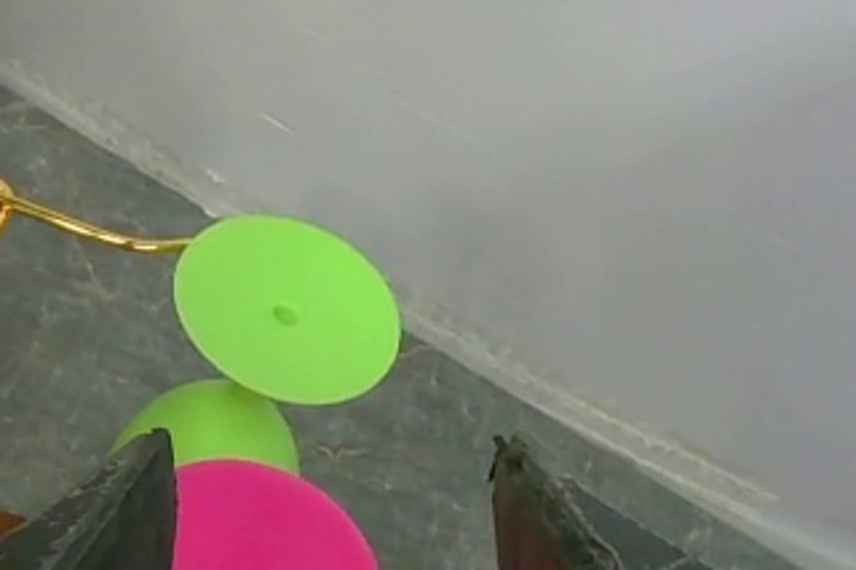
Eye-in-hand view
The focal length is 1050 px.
- Within the frame, could more equal-width items be lined up side by side to the left of the green disc near (282, 301) than to its right?
[A] yes [B] no
- B
- If this image were split down the middle into two tiles, which tile would hold the green disc near (282, 301), left or right?
[A] left [B] right
- A
